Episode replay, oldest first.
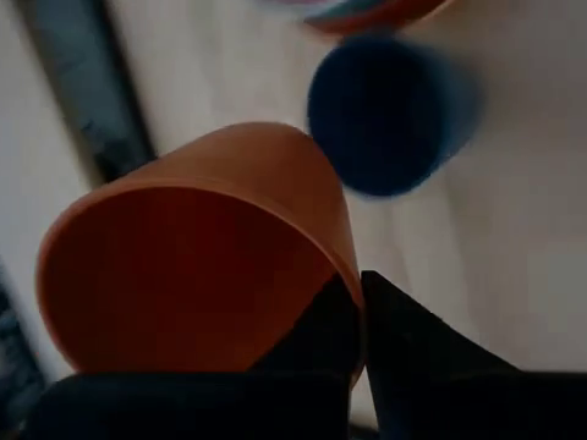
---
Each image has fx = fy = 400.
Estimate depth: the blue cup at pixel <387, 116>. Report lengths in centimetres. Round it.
24cm.
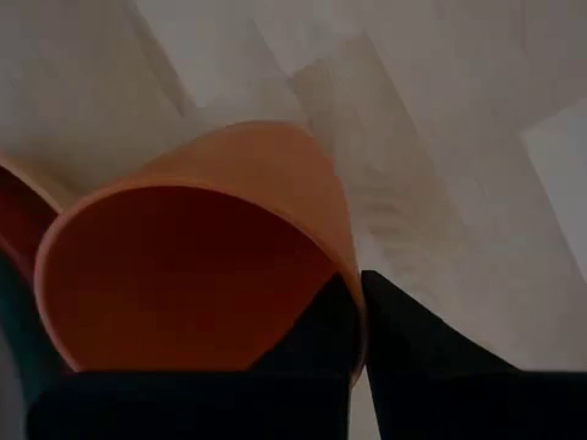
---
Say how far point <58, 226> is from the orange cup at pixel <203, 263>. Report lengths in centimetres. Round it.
7cm.
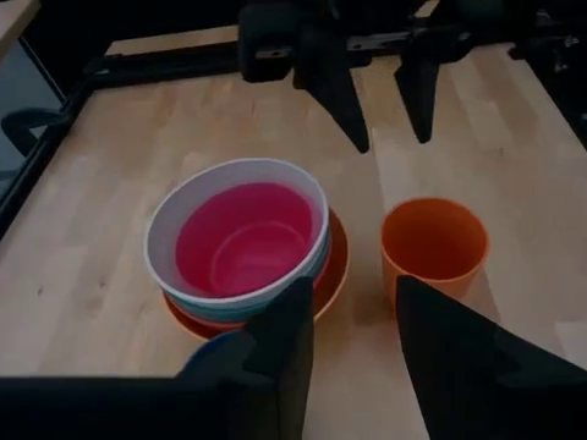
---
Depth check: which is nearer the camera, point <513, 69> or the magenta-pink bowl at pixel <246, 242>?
The magenta-pink bowl at pixel <246, 242>.
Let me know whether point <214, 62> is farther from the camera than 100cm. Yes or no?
No.
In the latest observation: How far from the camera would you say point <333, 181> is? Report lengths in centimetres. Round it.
49cm.
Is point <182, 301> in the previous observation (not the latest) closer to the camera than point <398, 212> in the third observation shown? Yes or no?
Yes.
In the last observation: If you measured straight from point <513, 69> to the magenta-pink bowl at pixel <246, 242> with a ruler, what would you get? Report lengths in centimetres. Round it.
49cm.
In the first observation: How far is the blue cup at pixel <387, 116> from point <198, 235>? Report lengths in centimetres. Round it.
15cm.
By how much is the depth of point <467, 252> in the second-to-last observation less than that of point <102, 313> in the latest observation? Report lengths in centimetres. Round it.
23cm.
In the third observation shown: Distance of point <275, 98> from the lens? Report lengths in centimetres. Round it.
63cm.
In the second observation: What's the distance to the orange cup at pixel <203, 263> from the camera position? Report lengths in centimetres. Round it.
15cm.
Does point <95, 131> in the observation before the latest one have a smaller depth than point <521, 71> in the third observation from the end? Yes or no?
Yes.
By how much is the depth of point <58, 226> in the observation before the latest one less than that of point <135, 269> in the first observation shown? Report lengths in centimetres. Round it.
4cm.
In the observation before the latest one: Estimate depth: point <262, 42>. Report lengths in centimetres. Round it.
18cm.
